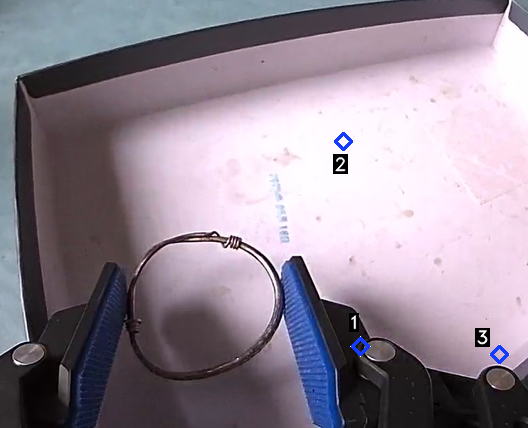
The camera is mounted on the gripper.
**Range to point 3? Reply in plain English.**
In this image, the depth of point 3 is roughly 0.141 meters.

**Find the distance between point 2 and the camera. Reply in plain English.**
The depth of point 2 is 0.188 meters.

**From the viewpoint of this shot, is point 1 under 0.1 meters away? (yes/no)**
yes

